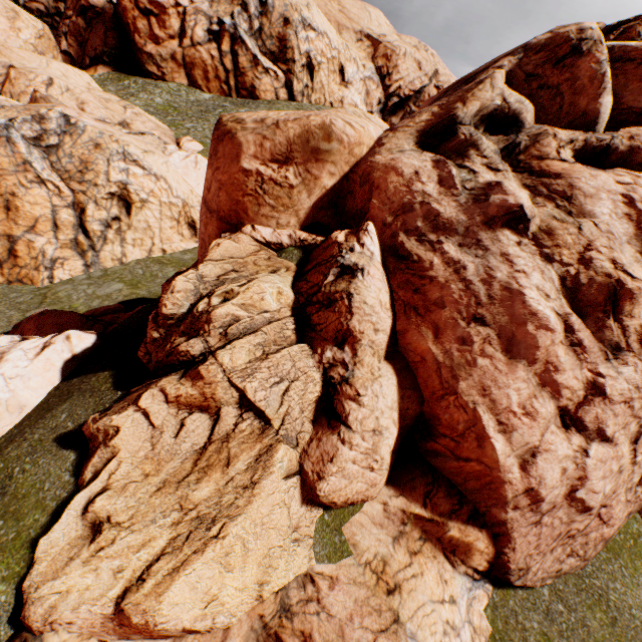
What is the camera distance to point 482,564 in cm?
549

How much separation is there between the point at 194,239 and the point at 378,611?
2280 cm

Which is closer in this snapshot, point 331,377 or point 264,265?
point 331,377

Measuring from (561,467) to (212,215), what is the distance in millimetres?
8825

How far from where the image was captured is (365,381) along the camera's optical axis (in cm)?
594

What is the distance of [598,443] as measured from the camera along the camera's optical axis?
17.6 ft

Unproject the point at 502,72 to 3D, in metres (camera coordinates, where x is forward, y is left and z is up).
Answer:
(7.29, -4.11, 5.63)

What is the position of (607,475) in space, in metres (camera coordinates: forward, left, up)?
(5.32, -4.74, -2.57)

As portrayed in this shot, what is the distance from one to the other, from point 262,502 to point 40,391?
19.0ft

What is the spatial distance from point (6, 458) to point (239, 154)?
24.6 ft

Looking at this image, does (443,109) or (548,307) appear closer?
(548,307)

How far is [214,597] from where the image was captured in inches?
186

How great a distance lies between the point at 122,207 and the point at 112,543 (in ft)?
62.1

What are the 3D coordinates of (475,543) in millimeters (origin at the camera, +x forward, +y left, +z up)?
(5348, -2582, -3702)

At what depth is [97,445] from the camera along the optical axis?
18.3ft

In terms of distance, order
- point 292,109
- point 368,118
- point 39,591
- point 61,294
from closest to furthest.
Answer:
point 39,591, point 368,118, point 61,294, point 292,109

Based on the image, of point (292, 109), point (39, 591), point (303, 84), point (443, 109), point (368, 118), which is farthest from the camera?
point (303, 84)

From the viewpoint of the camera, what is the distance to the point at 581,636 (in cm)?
539

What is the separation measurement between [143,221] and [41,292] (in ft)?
21.6

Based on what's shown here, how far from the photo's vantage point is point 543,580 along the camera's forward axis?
566cm

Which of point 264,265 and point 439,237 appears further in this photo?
point 264,265

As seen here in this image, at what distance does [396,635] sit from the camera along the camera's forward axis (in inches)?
179

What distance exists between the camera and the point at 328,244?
7.07m
